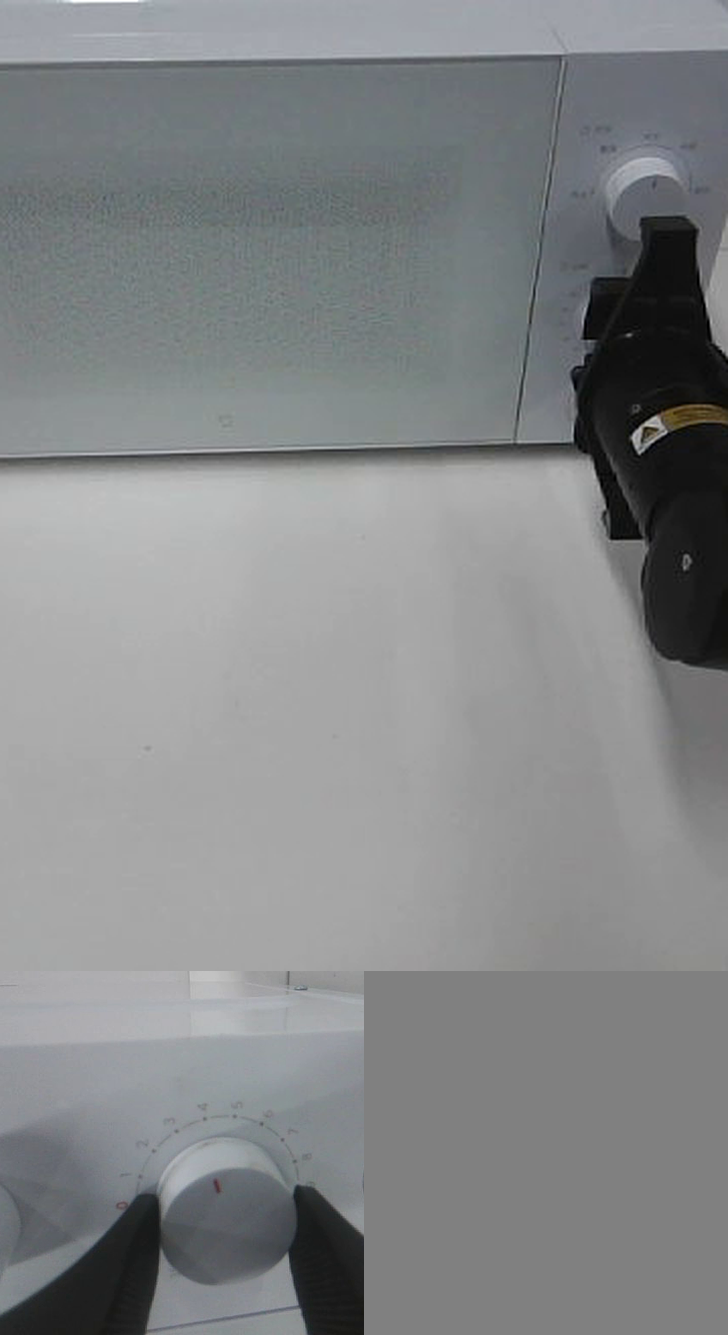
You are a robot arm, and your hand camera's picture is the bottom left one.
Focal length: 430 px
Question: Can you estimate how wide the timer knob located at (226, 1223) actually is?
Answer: 3.3cm

